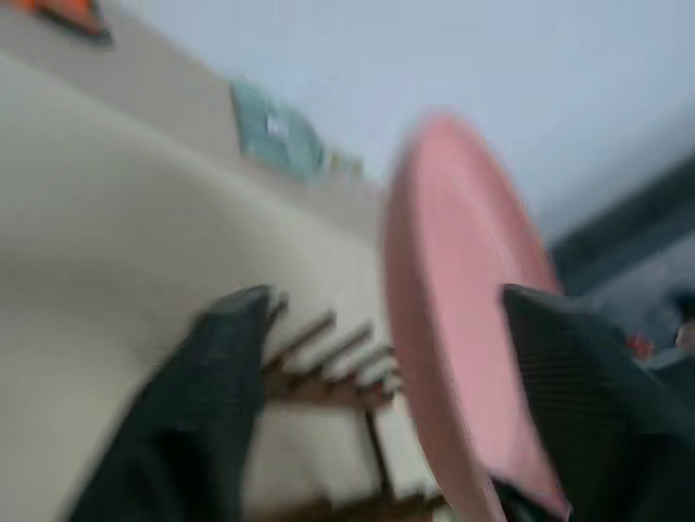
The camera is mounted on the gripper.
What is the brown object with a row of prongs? It looks like a brown rack with upright prongs, like a dish rack.
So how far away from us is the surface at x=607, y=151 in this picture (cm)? 89.4 cm
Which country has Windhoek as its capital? Namibia
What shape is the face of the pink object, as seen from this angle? A long, narrow oval
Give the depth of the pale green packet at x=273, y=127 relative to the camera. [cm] 55.5 cm
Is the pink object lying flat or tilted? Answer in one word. Tilted
